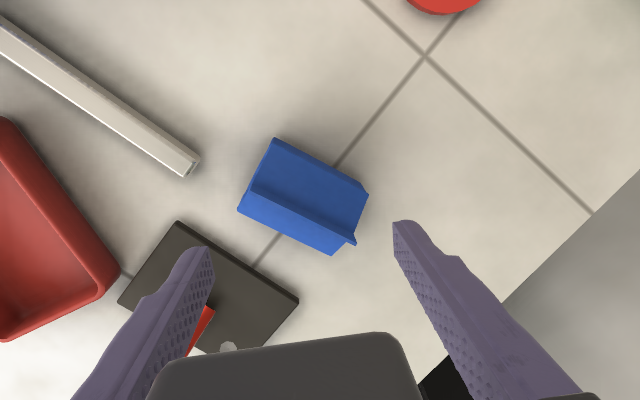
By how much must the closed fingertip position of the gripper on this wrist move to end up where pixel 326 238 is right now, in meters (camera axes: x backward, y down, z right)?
(-0.066, 0.002, 0.012)

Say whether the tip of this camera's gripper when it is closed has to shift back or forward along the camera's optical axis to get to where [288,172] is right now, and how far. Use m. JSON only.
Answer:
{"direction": "forward", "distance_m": 0.054}

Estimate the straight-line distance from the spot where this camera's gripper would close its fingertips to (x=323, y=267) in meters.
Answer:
0.12

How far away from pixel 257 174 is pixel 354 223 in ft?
0.21

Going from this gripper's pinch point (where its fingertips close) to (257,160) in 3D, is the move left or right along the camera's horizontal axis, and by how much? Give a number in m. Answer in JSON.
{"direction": "left", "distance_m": 0.035}

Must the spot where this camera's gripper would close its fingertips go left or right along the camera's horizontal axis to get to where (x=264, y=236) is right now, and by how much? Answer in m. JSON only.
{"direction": "left", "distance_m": 0.033}

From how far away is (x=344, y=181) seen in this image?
0.23 m

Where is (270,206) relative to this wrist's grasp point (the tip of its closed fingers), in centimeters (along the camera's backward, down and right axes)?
(-5.5, -1.9, -2.2)

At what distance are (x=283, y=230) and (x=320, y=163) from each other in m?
0.05

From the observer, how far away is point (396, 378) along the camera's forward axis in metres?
0.04

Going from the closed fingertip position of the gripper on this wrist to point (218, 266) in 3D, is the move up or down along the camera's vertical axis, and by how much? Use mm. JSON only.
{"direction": "down", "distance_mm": 25}

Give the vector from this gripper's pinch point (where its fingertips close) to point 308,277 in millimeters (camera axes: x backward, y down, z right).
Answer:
(-119, 37, -1)

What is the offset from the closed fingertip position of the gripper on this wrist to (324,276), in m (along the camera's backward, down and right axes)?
(-0.119, 0.036, 0.011)

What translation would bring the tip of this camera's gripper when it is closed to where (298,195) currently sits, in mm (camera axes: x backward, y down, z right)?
(-53, -25, -5)

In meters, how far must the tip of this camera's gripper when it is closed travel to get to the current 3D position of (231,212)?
0.11

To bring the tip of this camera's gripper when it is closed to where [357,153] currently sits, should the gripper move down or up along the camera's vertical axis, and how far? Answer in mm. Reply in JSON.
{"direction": "up", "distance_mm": 55}

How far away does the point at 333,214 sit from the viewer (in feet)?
0.74

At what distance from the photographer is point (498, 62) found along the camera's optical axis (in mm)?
245

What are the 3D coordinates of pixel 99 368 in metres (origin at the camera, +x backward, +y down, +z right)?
(-0.095, 0.043, -0.056)

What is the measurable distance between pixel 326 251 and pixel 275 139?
80 mm
